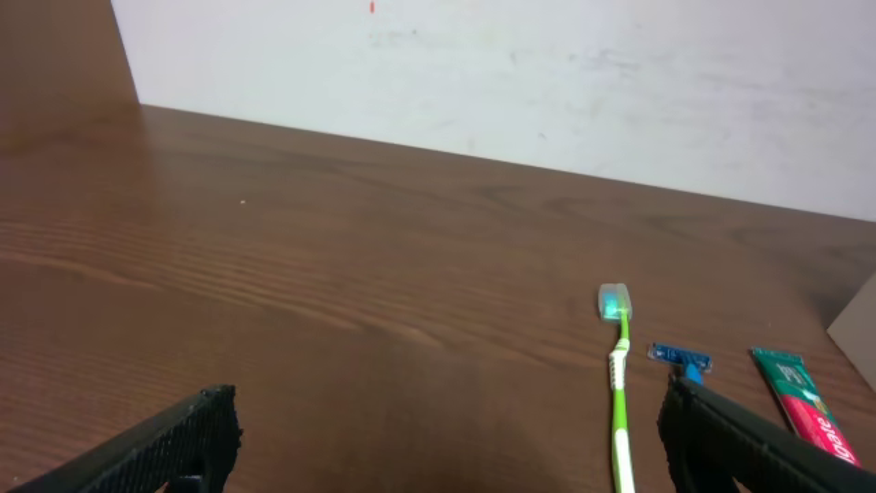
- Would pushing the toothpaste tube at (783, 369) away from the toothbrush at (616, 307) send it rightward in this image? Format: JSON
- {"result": "yes"}
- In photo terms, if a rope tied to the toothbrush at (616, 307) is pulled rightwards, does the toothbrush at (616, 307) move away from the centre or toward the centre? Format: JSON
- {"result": "away from the centre"}
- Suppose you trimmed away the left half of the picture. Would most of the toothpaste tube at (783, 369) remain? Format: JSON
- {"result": "yes"}
